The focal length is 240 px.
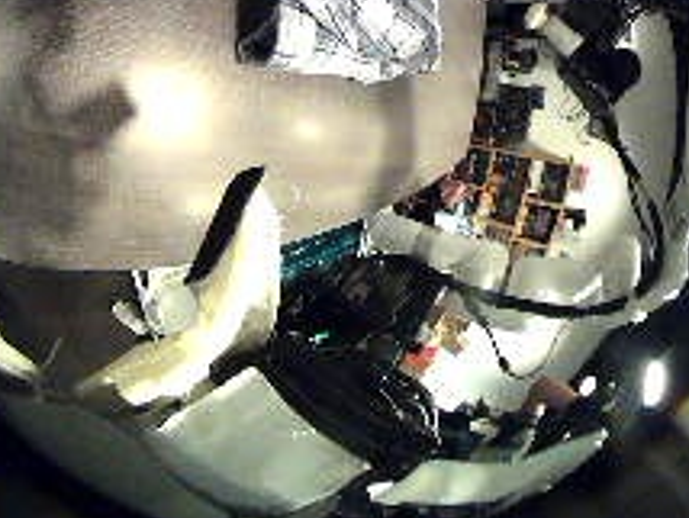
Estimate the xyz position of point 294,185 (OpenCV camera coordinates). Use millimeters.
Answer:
(-52, -73, 247)

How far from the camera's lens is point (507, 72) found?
1543mm

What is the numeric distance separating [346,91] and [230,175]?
161 millimetres

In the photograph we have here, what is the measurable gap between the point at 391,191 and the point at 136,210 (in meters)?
0.389

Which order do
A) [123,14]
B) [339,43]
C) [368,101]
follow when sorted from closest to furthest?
[123,14]
[339,43]
[368,101]

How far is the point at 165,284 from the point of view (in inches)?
10.77

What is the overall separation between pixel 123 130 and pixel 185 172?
55 mm

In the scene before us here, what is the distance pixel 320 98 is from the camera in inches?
8.10

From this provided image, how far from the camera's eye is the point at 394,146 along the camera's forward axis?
37.6cm

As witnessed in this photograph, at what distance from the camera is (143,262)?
0.172 m

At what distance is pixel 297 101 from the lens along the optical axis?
188mm

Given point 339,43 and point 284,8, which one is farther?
point 339,43

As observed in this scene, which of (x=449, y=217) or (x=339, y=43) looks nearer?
(x=339, y=43)

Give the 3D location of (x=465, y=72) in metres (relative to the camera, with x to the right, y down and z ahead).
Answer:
(0.408, -0.515, 0.565)

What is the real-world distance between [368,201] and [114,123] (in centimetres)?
34.4

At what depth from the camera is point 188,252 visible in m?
0.197

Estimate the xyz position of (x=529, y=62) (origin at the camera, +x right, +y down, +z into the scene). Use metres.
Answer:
(1.771, -1.406, 1.396)

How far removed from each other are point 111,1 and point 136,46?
0.113 ft

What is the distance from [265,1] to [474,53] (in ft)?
2.918

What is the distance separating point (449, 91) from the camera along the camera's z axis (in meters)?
0.495

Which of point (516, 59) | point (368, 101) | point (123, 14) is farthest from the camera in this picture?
point (516, 59)

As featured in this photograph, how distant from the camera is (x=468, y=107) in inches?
28.17

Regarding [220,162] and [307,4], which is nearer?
[307,4]
